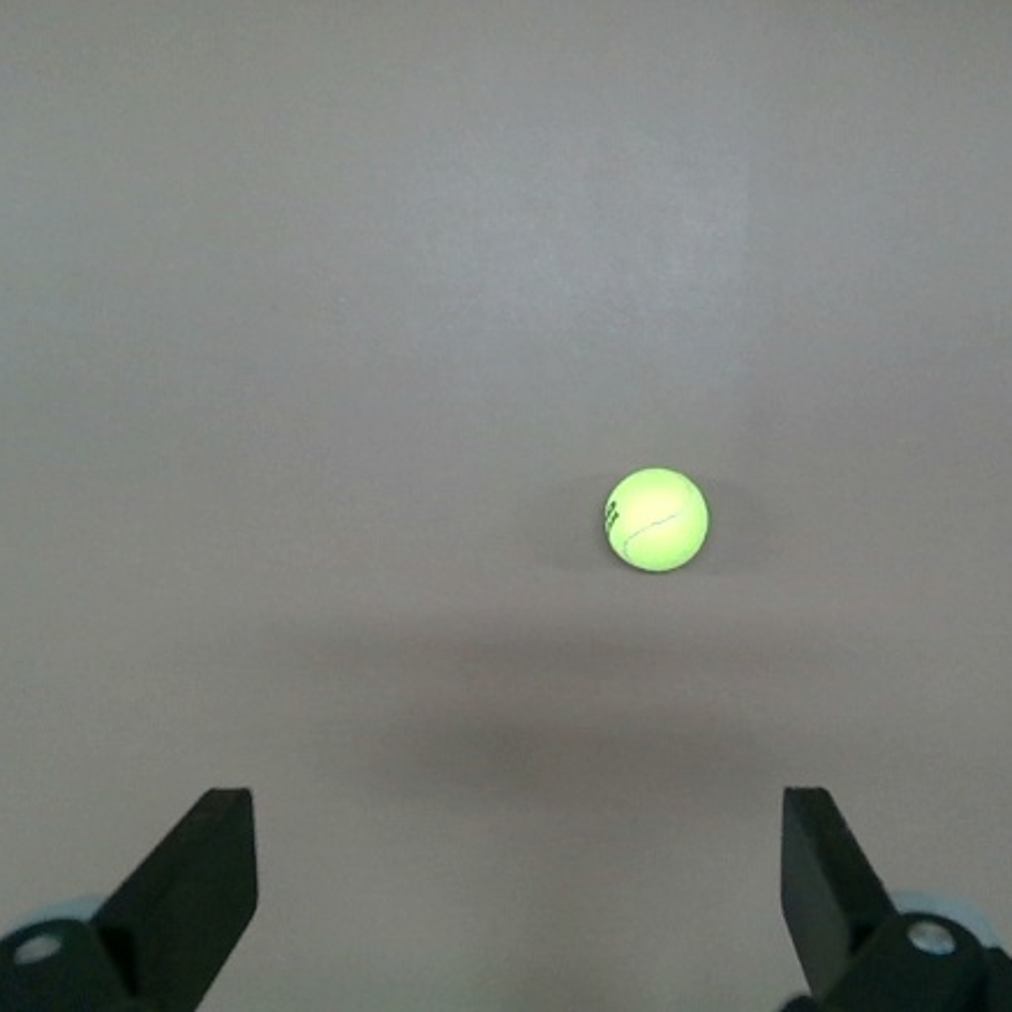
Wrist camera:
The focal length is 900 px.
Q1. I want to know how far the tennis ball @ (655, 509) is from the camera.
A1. 57.1 cm

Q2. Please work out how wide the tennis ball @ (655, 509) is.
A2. 6.6 cm

